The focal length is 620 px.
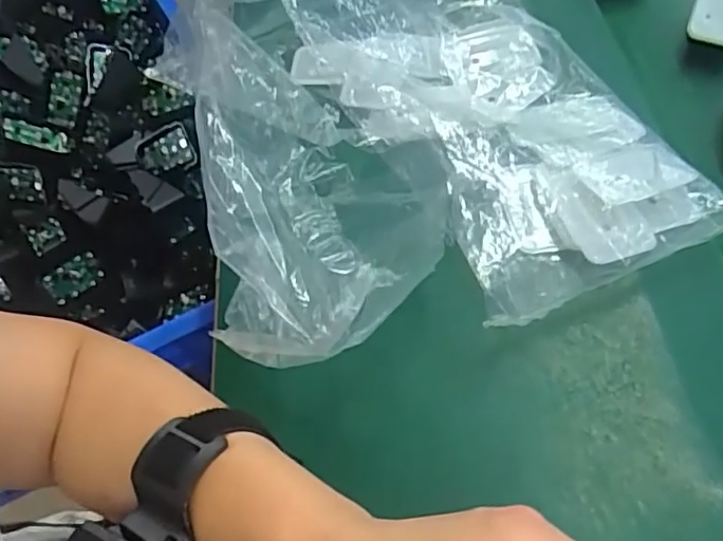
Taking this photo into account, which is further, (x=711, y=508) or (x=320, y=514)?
(x=711, y=508)

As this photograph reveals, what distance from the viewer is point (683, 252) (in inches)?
13.72

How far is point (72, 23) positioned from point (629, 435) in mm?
695

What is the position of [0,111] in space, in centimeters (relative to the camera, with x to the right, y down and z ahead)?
(-35.3, -15.6, 62.3)

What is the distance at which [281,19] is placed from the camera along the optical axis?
479 millimetres

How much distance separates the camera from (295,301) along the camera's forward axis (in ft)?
0.992

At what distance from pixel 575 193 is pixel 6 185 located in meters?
0.545

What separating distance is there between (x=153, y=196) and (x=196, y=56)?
0.185m

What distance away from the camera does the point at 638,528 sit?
28.4cm

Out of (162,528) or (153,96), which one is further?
(153,96)

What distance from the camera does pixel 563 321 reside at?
1.164ft

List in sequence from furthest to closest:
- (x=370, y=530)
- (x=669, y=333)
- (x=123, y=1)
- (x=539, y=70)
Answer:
(x=123, y=1)
(x=539, y=70)
(x=669, y=333)
(x=370, y=530)

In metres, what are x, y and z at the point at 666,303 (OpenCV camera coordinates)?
(0.169, 0.018, 0.341)

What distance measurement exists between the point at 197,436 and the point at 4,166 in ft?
1.547

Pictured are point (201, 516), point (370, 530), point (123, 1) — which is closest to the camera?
point (370, 530)

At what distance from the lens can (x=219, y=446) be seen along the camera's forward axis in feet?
0.864

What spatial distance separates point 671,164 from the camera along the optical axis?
361 millimetres

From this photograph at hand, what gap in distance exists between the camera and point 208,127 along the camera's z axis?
32.7cm

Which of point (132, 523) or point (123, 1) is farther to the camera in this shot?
point (123, 1)

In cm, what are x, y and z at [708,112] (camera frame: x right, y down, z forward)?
(23.4, -10.6, 41.5)

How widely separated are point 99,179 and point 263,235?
40.5cm

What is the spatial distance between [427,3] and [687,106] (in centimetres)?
20.1

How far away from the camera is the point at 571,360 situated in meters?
0.331
